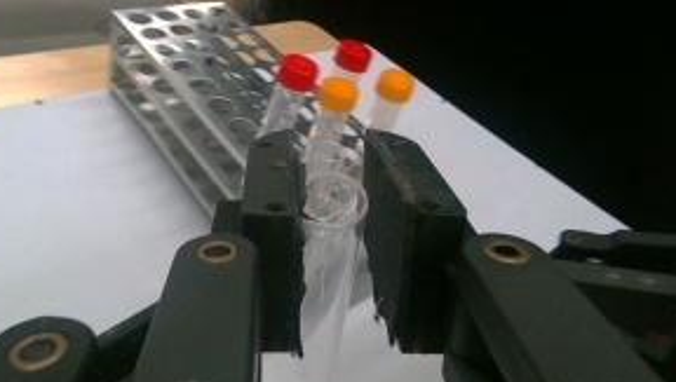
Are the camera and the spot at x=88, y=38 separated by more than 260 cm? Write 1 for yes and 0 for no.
0
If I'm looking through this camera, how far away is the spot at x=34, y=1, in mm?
The spot at x=34, y=1 sits about 1816 mm away.
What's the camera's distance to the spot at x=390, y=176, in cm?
Close to 9.6 cm.
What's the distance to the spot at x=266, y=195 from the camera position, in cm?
I'd estimate 8.8 cm.
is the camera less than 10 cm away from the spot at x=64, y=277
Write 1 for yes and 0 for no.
0
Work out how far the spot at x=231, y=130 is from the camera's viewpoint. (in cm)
I'd estimate 30.6 cm.
